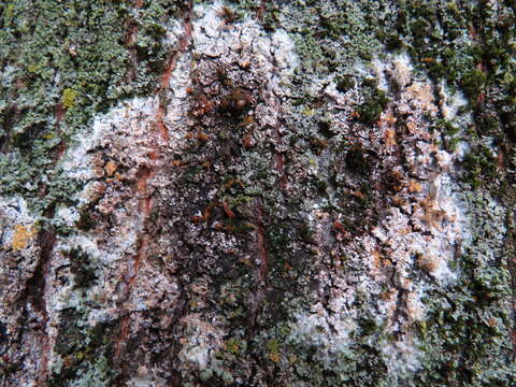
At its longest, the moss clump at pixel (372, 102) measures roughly 14 mm.
